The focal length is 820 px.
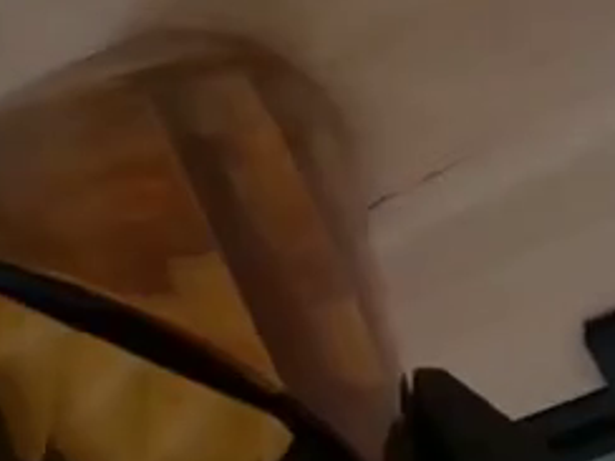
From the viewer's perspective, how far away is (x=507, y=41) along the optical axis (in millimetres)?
143

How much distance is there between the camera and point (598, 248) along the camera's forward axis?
16.0 centimetres

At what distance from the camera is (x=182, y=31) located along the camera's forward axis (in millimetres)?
149

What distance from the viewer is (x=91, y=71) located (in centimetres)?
15.6

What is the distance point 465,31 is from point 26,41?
8.0cm

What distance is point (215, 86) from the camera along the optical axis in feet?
0.500

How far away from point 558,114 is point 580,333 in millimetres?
50

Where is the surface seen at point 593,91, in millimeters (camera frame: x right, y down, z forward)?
(51, -25, 145)

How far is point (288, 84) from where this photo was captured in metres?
0.152

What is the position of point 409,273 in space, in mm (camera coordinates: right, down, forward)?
(21, 9, 168)

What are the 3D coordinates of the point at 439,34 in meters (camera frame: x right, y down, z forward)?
(0.023, -0.034, 0.144)

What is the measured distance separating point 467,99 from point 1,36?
0.087 m

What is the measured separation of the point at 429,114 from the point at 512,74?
1.6 cm

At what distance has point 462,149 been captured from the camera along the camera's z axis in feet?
0.505

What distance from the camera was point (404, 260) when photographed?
167 millimetres

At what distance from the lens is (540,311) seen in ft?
0.555

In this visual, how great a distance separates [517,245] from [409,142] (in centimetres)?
3.1
